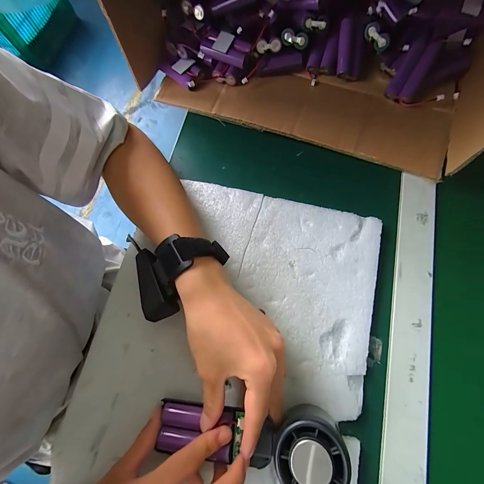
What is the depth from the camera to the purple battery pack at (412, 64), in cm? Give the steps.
Edge pixels: (431, 34), (384, 93)
Real size across the view ≈ 10.1 cm
Size in the image = √((431 − 384)² + (93 − 34)²) = 75 px
Focal length ≈ 260 px
Depth = focal length × real size ÷ size in the image = 260 × 10.1 ÷ 75 = 35.0 cm
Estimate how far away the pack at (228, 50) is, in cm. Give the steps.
Edge pixels: (201, 41), (245, 59)
Real size across the view ≈ 6.5 cm
Size in the image = √((245 − 201)² + (59 − 41)²) = 48 px
Depth = focal length × real size ÷ size in the image = 260 × 6.5 ÷ 48 = 35.2 cm
